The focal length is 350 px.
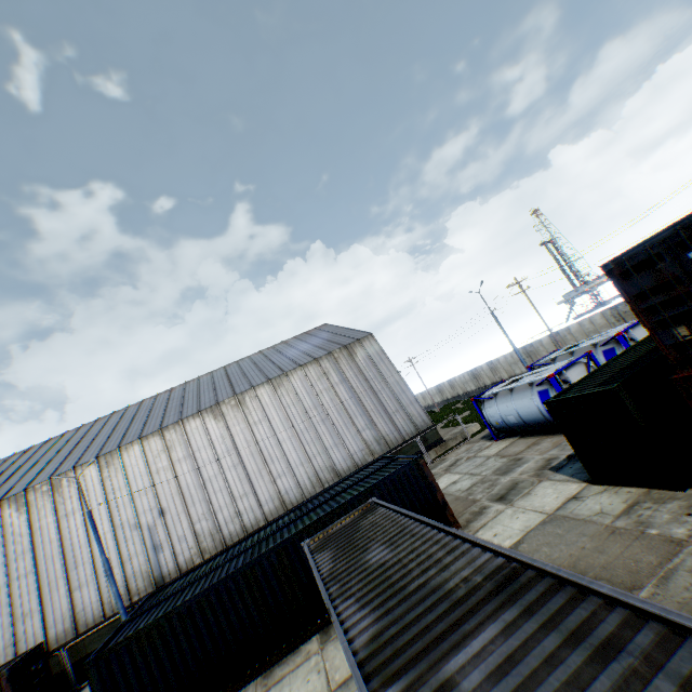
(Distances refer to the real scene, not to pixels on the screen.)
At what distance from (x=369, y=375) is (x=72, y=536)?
22.9 metres

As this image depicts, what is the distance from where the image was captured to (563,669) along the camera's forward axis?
2.93 m

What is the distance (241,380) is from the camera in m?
31.3

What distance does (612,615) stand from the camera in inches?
125

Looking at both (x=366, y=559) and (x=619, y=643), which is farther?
(x=366, y=559)

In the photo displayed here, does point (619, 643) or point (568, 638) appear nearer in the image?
point (619, 643)

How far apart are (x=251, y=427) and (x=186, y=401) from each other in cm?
802

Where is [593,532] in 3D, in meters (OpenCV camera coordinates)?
(6.52, 4.92, 9.13)

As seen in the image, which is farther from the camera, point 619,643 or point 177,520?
point 177,520

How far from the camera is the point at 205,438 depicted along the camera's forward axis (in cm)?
2581

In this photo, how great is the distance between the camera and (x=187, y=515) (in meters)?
23.1

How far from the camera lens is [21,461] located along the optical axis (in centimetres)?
2997

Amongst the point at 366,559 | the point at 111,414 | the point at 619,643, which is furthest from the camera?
the point at 111,414

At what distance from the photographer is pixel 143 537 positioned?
22.4m

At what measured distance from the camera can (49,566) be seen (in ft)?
69.6

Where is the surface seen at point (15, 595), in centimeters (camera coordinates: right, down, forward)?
(-1948, 1470, 2041)

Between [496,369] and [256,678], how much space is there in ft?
135

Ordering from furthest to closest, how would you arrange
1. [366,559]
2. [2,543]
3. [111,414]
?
[111,414]
[2,543]
[366,559]

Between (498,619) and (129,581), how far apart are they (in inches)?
1009

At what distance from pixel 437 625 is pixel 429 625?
5.6 inches

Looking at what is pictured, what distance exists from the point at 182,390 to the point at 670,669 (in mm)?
37413

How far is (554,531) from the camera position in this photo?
32.9 ft

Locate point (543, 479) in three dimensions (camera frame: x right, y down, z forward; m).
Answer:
(7.73, 5.23, 13.55)
